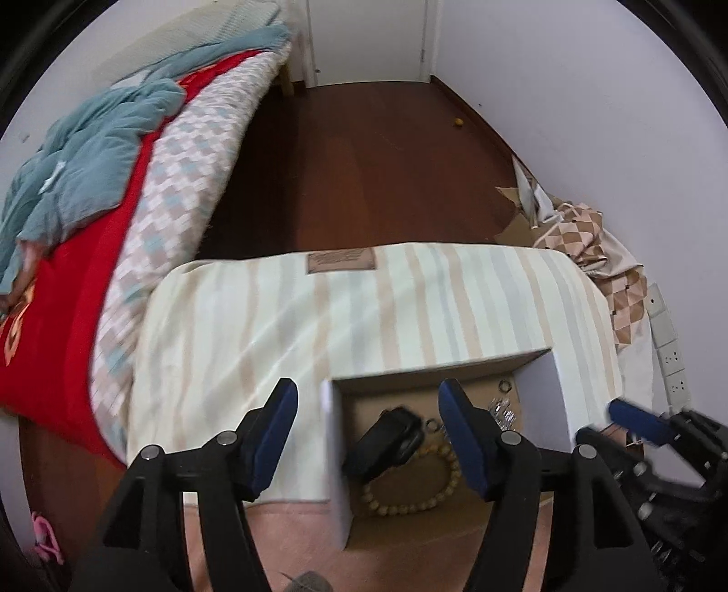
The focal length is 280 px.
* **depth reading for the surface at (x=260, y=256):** 86.8 cm
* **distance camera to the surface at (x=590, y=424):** 21.6 cm
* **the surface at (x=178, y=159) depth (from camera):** 39.0 cm
